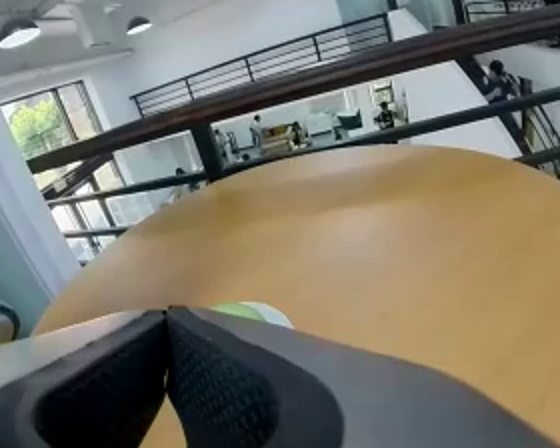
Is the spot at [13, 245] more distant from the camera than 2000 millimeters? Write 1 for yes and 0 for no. 0
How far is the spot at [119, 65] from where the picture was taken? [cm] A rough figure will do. 468 centimeters, roughly.
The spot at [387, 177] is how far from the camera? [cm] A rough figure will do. Somewhere near 68 centimeters.
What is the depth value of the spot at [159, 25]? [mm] Approximately 4337 millimeters.
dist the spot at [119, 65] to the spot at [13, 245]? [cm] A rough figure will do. They're about 536 centimeters apart.
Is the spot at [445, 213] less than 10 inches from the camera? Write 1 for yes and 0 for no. 0
